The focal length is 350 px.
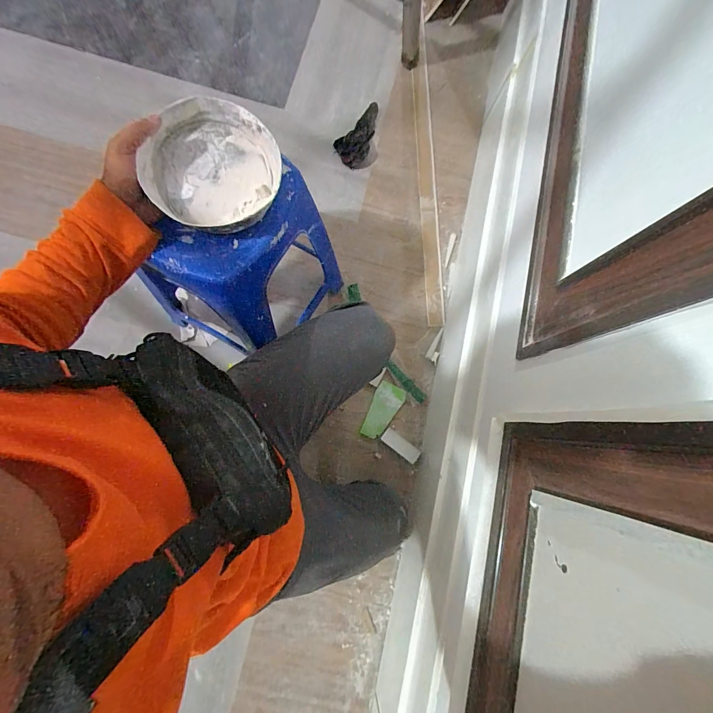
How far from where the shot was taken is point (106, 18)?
1158 mm

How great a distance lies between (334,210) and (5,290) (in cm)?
81.0

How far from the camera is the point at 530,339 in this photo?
1.791 ft

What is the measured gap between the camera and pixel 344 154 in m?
1.039

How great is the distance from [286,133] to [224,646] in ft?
4.448

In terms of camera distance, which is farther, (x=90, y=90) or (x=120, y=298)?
(x=90, y=90)

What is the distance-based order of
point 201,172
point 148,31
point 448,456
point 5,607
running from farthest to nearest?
point 148,31 > point 448,456 > point 201,172 > point 5,607

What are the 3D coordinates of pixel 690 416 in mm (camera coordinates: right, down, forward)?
(255, 46, 268)

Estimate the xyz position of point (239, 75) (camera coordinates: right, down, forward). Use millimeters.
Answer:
(-363, -872, 1090)

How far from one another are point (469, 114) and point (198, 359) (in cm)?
125.9

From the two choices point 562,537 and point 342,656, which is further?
point 342,656

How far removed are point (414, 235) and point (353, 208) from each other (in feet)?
0.658

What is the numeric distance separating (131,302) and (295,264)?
0.451 meters

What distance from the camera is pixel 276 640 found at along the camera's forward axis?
825mm

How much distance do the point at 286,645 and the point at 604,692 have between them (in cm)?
76.2

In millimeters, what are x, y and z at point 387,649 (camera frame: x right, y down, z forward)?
(71, 680, 814)

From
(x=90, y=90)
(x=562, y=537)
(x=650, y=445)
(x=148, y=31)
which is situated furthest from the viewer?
(x=148, y=31)

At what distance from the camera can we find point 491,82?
3.638 ft

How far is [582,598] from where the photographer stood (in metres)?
0.337

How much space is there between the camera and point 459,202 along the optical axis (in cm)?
106.8

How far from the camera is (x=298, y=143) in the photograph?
103.2 centimetres

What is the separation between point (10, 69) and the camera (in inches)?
39.15
